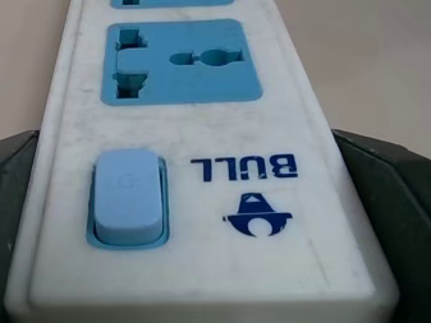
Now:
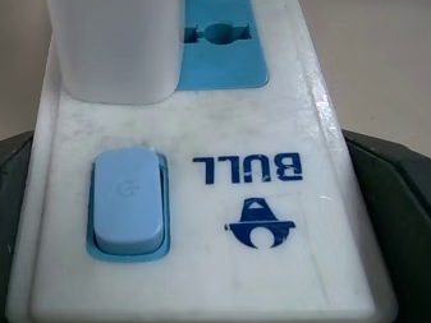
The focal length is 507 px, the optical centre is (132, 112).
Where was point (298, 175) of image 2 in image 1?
moved
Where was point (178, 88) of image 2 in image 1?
moved
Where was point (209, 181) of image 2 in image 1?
moved
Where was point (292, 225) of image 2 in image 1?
moved
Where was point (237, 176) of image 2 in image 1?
moved
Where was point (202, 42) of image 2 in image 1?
moved
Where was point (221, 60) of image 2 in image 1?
moved
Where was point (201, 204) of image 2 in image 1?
moved
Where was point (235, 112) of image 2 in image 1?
moved
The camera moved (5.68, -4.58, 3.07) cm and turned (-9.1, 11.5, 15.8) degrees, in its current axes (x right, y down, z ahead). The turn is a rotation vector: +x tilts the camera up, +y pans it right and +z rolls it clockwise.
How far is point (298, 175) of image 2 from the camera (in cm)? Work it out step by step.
In image 1: it moved, so can't triangulate
Depth ≈ 8.3 cm
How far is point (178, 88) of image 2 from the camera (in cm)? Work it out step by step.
In image 1: it moved, so can't triangulate
Depth ≈ 10.0 cm
